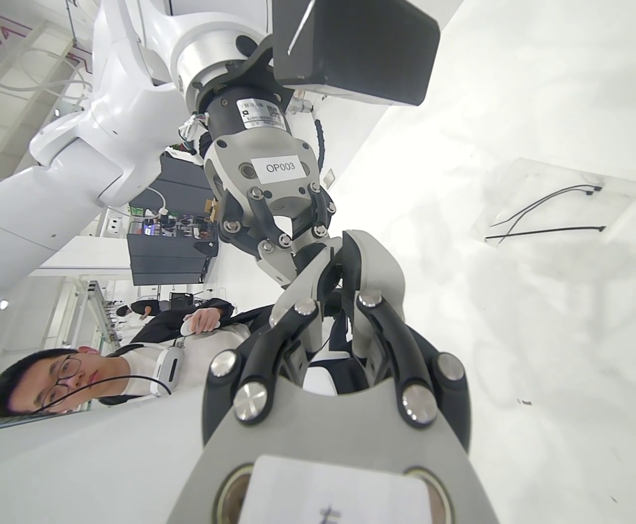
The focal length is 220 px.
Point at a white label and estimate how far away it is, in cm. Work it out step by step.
Location: (299, 491)
Opposite edges: (248, 489), (427, 489)
Size in the image = 427 − 248 = 179 px
Real size ≈ 3.5 cm
Depth = focal length × real size ÷ size in the image = 220 × 3.5 ÷ 179 = 4.3 cm
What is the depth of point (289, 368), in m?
0.075
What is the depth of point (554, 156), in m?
0.232
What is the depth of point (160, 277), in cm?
475.7
